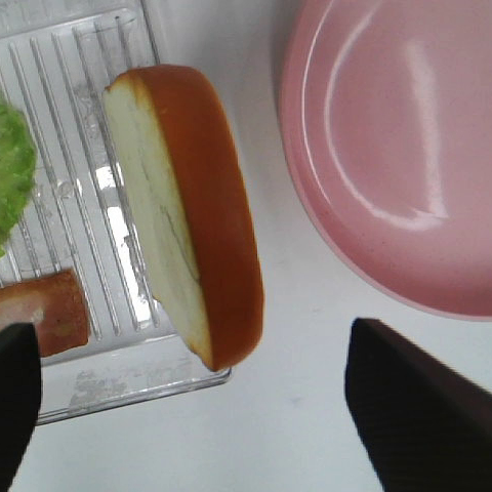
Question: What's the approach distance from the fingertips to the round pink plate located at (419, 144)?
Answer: 6.0 in

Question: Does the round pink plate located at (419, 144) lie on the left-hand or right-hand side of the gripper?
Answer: right

